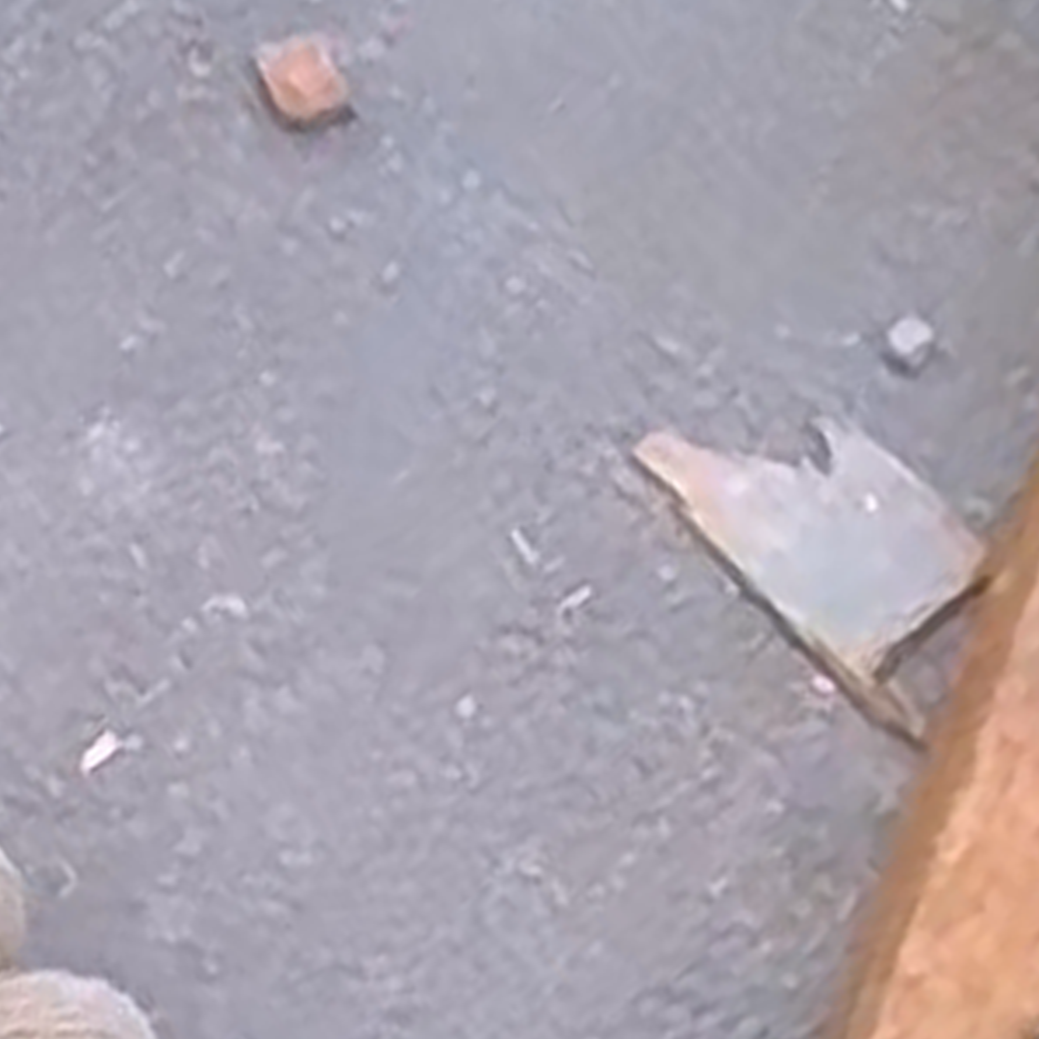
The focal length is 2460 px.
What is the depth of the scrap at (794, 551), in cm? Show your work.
Edge pixels: (640, 439), (924, 733)
Actual size ≈ 6.9 cm
Apparent size = √((924 − 640)² + (733 − 439)²) = 409 px
Distance = focal length × actual size / apparent size = 2460 × 6.9 / 409 = 41.5 cm
